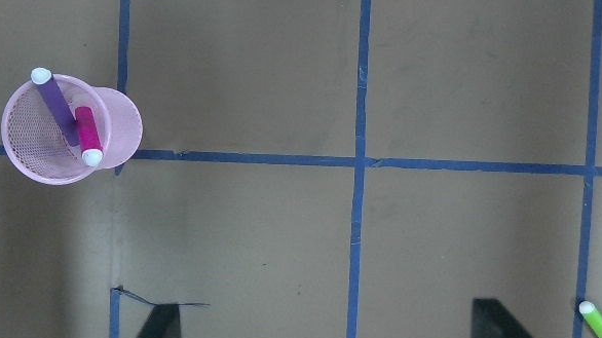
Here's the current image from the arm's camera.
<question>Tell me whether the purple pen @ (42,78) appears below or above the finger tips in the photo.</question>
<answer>In the photo, the purple pen @ (42,78) is above the finger tips.</answer>
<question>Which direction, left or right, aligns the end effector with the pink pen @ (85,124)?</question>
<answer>Left, that's it.</answer>
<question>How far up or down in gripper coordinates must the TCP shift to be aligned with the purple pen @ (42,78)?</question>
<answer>Shift 8.1 cm up.</answer>
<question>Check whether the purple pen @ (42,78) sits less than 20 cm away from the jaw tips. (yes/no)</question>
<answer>no</answer>
